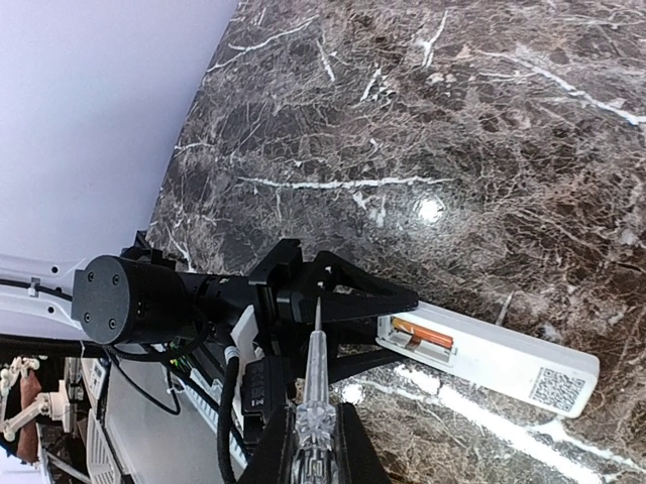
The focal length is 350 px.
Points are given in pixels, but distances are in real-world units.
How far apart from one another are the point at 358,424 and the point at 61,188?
670 millimetres

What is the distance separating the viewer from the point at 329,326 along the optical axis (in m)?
0.263

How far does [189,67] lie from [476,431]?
721 millimetres

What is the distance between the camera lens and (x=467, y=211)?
23.7 cm

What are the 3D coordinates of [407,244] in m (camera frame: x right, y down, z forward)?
(0.074, 0.001, 0.266)

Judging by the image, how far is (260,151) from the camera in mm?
415

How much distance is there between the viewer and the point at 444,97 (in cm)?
26.1

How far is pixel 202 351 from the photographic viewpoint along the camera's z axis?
1.404 ft

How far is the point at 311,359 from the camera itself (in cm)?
11.6

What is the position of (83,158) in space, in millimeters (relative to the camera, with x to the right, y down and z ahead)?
(-427, -156, 531)

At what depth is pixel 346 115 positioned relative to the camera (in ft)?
1.086

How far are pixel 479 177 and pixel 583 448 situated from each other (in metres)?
0.206

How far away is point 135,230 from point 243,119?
35.8 cm

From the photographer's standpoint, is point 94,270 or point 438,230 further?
point 438,230

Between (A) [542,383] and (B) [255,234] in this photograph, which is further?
(B) [255,234]

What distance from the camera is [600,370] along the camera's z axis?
154 millimetres

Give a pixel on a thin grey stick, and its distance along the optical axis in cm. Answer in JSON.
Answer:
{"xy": [316, 353], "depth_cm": 11.8}

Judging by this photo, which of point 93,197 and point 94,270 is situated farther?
point 93,197
